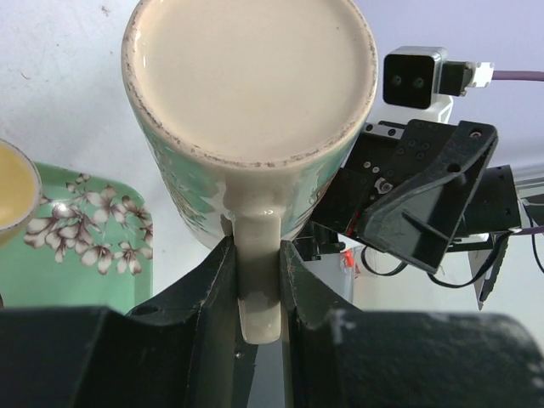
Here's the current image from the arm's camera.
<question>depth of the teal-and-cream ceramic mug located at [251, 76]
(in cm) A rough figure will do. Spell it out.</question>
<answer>ten centimetres</answer>
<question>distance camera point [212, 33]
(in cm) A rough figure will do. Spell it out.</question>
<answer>ten centimetres</answer>
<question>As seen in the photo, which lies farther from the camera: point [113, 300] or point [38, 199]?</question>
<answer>point [113, 300]</answer>
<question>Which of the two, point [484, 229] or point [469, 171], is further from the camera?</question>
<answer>point [484, 229]</answer>
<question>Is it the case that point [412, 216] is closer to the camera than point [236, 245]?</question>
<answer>no</answer>
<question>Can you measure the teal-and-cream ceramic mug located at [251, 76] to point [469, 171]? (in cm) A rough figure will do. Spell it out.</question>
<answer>seventeen centimetres</answer>
